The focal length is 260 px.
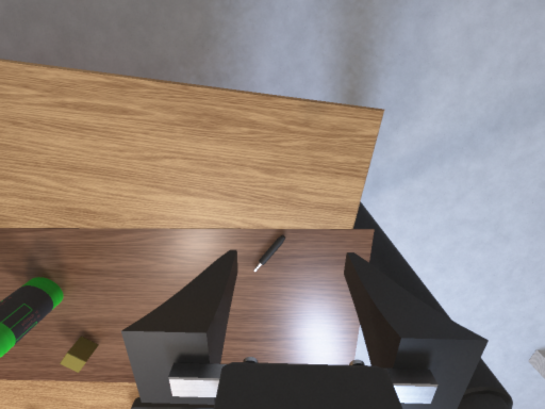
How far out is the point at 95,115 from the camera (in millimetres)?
239

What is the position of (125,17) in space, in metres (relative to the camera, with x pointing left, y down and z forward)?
(0.488, -0.618, 0.868)

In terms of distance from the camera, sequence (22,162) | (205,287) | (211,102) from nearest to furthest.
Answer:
(205,287)
(211,102)
(22,162)

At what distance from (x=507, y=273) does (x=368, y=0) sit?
1.280m

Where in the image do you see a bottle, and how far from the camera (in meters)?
(26, 310), 0.275 meters

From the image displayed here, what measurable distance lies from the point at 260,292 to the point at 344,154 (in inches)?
7.16

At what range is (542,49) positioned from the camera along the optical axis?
86.8cm

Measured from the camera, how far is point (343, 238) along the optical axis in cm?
27.9

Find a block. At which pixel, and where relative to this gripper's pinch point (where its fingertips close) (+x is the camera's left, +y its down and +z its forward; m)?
(79, 354), offset (0.252, 0.153, 0.172)

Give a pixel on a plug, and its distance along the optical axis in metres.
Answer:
(270, 251), 0.279 metres

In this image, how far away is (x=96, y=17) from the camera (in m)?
0.871

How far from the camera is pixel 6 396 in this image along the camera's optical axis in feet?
1.306

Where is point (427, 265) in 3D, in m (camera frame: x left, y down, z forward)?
(-0.705, 0.279, 1.195)

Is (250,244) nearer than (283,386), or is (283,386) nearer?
(283,386)

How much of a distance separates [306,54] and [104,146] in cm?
83.4

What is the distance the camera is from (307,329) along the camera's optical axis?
0.329 metres

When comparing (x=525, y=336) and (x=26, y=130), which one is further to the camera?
(x=525, y=336)

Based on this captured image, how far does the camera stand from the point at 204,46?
89.3 cm

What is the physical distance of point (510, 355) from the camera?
1.388 metres

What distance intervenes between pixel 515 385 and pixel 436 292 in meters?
0.860
